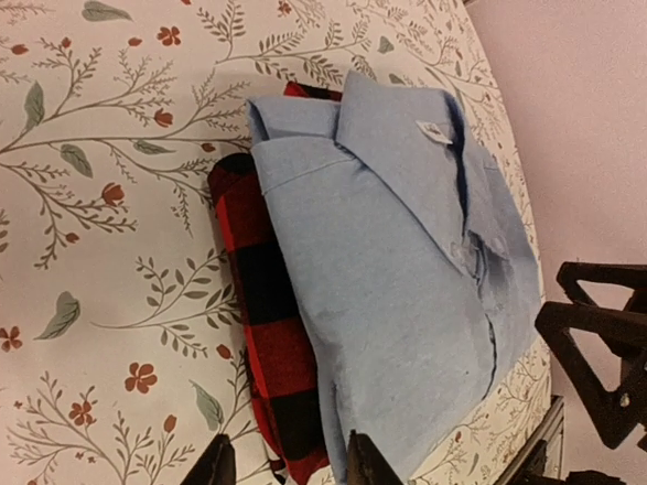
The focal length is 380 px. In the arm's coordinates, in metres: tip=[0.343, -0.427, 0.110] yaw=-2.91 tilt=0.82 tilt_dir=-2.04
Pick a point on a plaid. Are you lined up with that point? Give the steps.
Plaid: pixel (280, 363)
Where the gripper would land if it went straight down: (175, 384)
Offset right in the picture ≈ 0.040 m
Offset up in the picture ≈ 0.014 m
Picture right, in the arm's axes = (cos(yaw), sin(yaw)) = (cos(-2.91), sin(-2.91)) = (-0.973, -0.230)
Picture up, in the arm's axes = (-sin(yaw), cos(yaw)) = (0.230, -0.973)
Move = offset right × picture right + offset up × picture up = 0.040 × (-0.973, -0.230) + 0.014 × (0.230, -0.973) = (-0.036, -0.023) m
Goal = tip + move = (0.343, -0.427) + (-0.036, -0.023) = (0.307, -0.450) m
Length of the move = √((-0.036)² + (-0.023)²) = 0.043 m
Lined up (within 0.02 m)? 0.043 ≥ 0.02, so no
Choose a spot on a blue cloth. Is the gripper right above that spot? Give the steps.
Blue cloth: pixel (410, 259)
Where the gripper would land if it went straight down: (175, 384)
Offset right in the picture ≈ 0.091 m
Offset up in the picture ≈ 0.063 m
Picture right, in the arm's axes = (cos(yaw), sin(yaw)) = (cos(-2.91), sin(-2.91)) = (-0.973, -0.230)
Picture up, in the arm's axes = (-sin(yaw), cos(yaw)) = (0.230, -0.973)
Move = offset right × picture right + offset up × picture up = 0.091 × (-0.973, -0.230) + 0.063 × (0.230, -0.973) = (-0.074, -0.082) m
Goal = tip + move = (0.343, -0.427) + (-0.074, -0.082) = (0.269, -0.509) m
Length of the move = √((-0.074)² + (-0.082)²) = 0.110 m
Lined up (within 0.02 m)? 0.110 ≥ 0.02, so no
